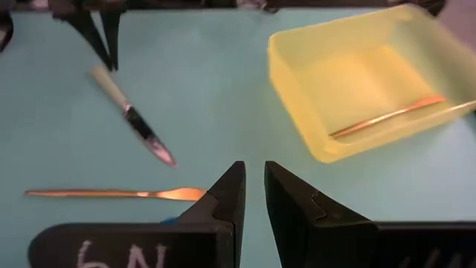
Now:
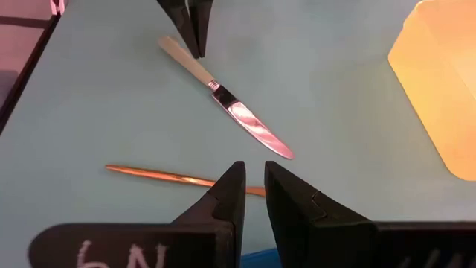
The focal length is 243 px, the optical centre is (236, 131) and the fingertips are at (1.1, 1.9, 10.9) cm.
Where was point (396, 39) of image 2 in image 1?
[271, 64]
